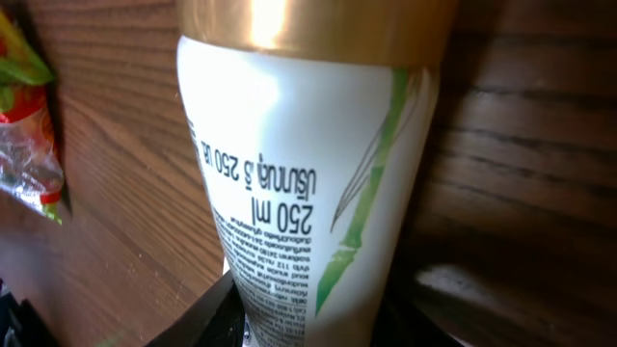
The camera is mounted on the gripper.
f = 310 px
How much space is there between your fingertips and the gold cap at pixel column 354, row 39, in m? approximately 0.074 meters
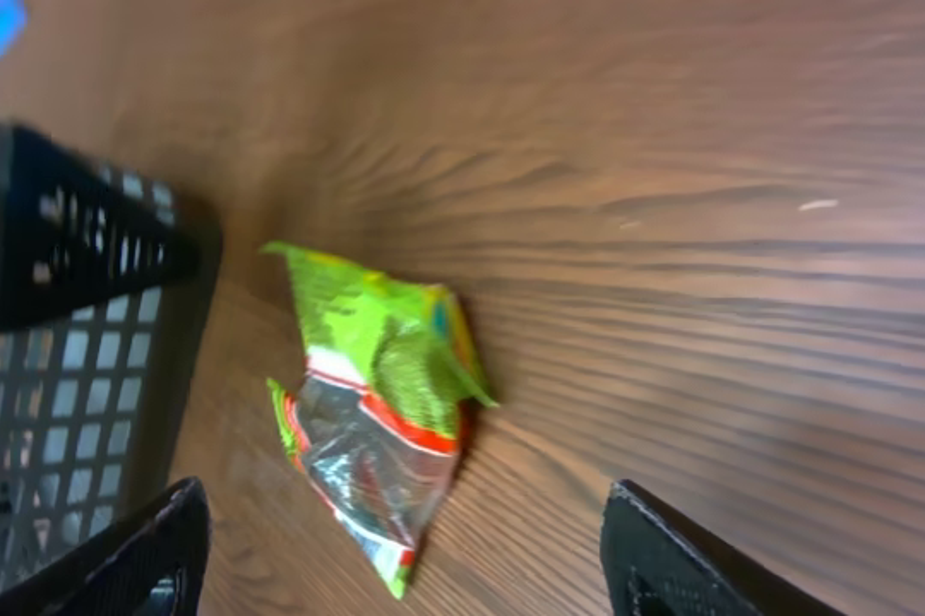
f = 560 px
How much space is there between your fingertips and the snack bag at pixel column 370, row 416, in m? approximately 0.158 meters
